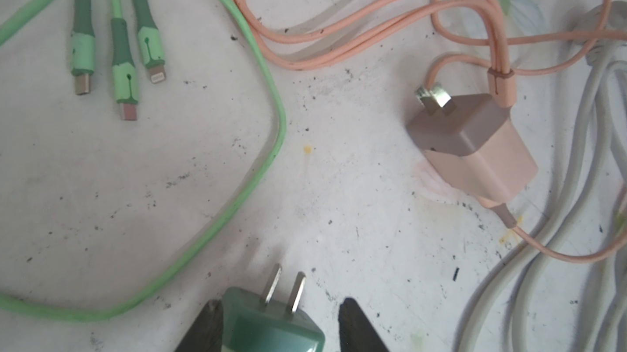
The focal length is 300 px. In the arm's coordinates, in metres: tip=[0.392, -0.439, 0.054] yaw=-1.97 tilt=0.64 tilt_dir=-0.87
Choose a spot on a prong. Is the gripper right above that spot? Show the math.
Prong: at (276, 268)
Spot straight below the gripper: (254, 278)
Offset right in the picture ≈ 0.011 m
Offset up in the picture ≈ 0.003 m
Picture right, in the arm's axes = (cos(yaw), sin(yaw)) = (cos(-1.97), sin(-1.97)) = (-0.389, -0.921)
Picture up, in the arm's axes = (-sin(yaw), cos(yaw)) = (0.921, -0.389)
Move = offset right · picture right + offset up · picture up = 0.011 · (-0.389, -0.921) + 0.003 · (0.921, -0.389) = (-0.002, -0.011) m
Goal = tip + move = (0.392, -0.439) + (-0.002, -0.011) = (0.390, -0.450) m
Length of the move = √((-0.002)² + (-0.011)²) = 0.011 m
Lined up (within 0.02 m)? 0.011 < 0.02, so yes
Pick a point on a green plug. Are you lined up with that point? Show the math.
Green plug: at (150, 47)
Spot straight below the gripper: (254, 278)
Offset right in the picture ≈ -0.045 m
Offset up in the picture ≈ 0.094 m
Picture right, in the arm's axes = (cos(yaw), sin(yaw)) = (cos(-1.97), sin(-1.97)) = (-0.389, -0.921)
Picture up, in the arm's axes = (-sin(yaw), cos(yaw)) = (0.921, -0.389)
Move = offset right · picture right + offset up · picture up = -0.045 · (-0.389, -0.921) + 0.094 · (0.921, -0.389) = (0.104, 0.005) m
Goal = tip + move = (0.392, -0.439) + (0.104, 0.005) = (0.496, -0.434) m
Length of the move = √(0.104² + 0.005²) = 0.104 m
Lined up (within 0.02 m)? 0.104 ≥ 0.02, so no
